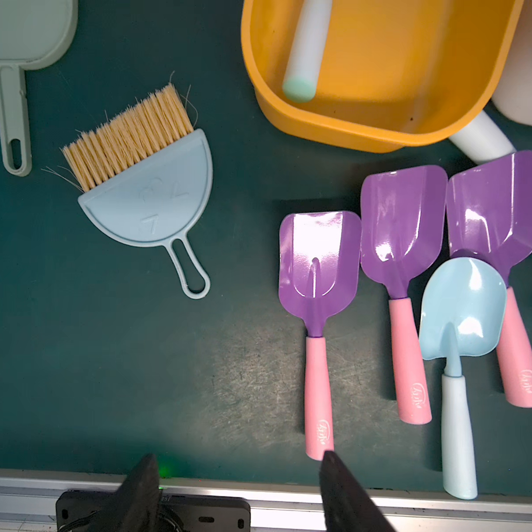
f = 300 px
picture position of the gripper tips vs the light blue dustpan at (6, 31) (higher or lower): lower
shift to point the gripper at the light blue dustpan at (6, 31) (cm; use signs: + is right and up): -18.5, +14.8
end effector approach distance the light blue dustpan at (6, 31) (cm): 23.4
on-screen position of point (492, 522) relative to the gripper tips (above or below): below
